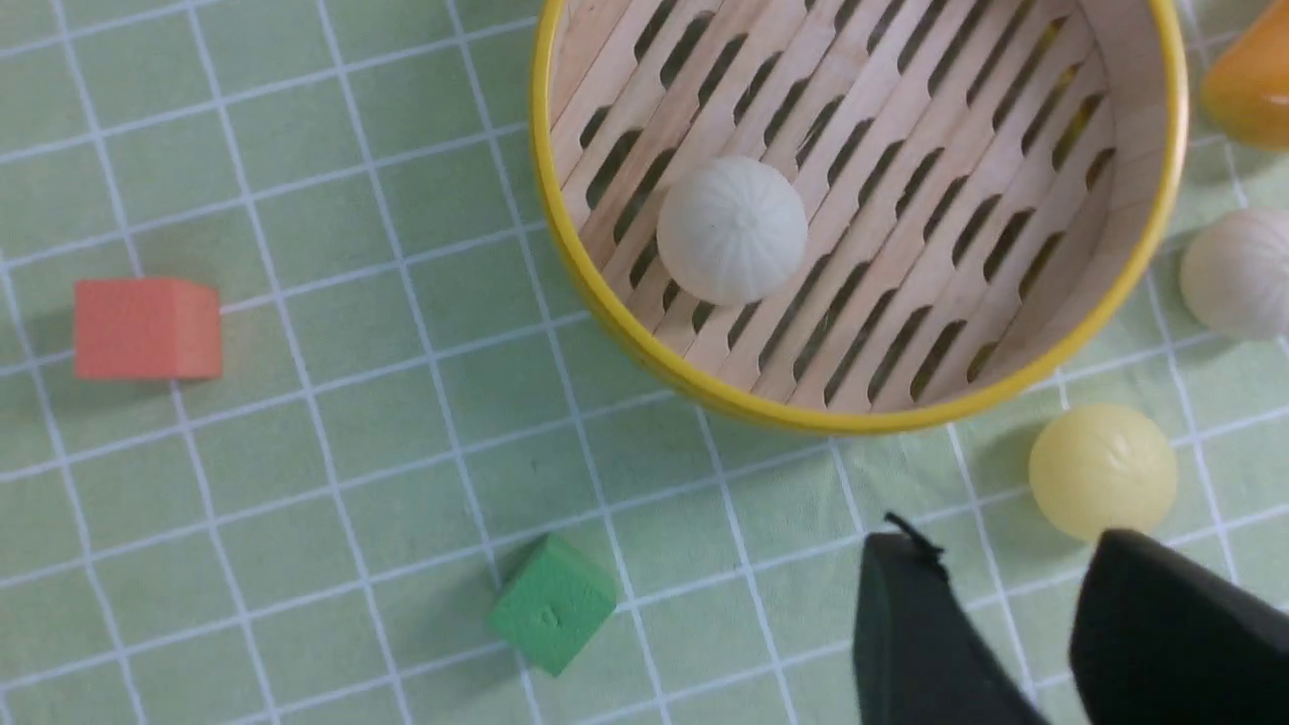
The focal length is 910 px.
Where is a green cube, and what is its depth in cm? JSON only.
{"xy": [557, 602], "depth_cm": 32.5}
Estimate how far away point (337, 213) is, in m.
0.356
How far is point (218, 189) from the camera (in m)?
0.353
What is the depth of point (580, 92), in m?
0.335
